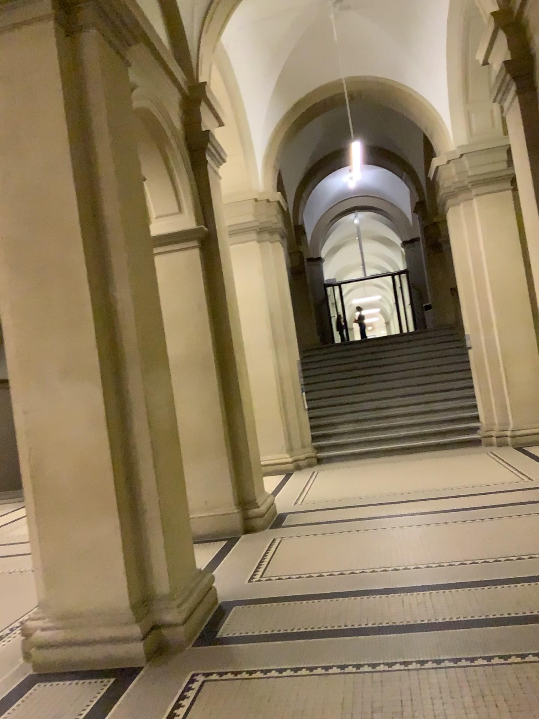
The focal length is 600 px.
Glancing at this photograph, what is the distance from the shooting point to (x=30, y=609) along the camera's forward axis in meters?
3.85

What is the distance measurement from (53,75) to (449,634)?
4007 mm

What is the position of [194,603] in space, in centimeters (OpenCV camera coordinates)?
(-47, 160, 380)

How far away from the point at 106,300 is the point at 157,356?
0.49m

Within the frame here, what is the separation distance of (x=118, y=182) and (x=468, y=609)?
3428mm

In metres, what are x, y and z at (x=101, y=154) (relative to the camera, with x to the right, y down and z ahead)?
(-1.08, -1.27, 3.87)

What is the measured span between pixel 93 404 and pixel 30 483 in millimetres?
647

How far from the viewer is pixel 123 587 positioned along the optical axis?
3572 mm

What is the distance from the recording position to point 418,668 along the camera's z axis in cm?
291

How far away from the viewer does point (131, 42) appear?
4426 millimetres

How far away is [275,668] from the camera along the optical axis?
3.10 metres

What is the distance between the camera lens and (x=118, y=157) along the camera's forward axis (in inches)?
157

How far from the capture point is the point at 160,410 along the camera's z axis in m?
3.86

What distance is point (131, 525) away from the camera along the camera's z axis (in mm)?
3723

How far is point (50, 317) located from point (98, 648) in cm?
198

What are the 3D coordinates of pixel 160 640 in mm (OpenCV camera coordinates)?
(-623, 1662, 3449)

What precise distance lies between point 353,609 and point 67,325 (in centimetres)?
249

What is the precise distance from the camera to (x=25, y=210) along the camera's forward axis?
3758 mm
